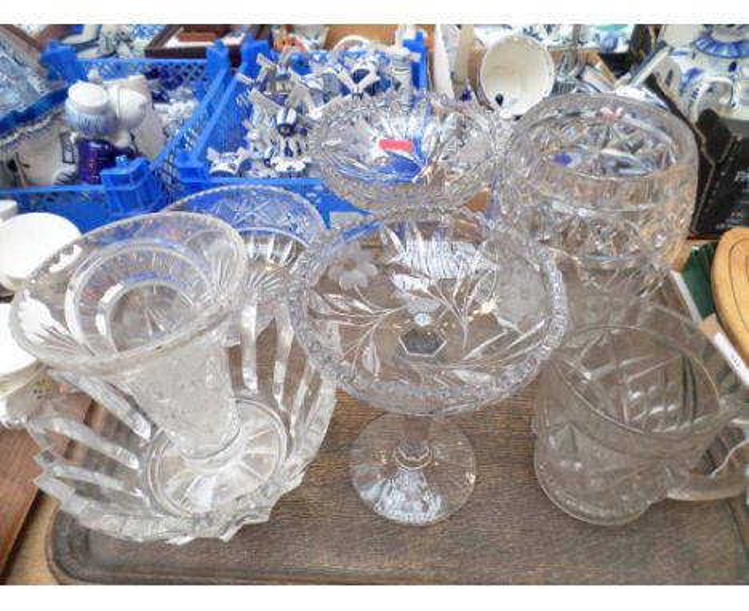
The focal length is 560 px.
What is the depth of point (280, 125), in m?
0.70
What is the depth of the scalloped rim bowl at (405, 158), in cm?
50.0
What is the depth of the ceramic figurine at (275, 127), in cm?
68.2
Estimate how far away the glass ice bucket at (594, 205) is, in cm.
47.7
